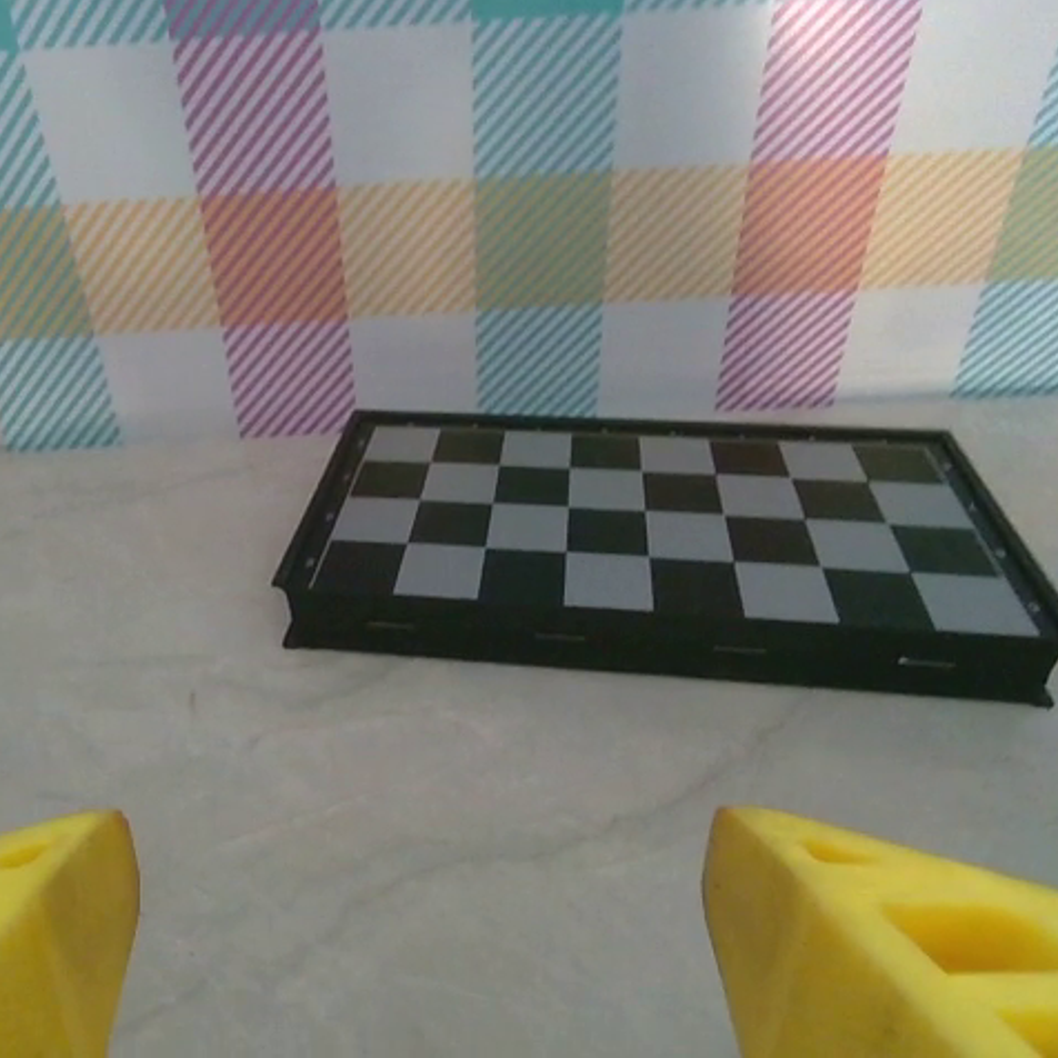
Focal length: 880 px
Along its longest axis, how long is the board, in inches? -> 13.9 inches.
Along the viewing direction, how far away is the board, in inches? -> 17.1 inches.
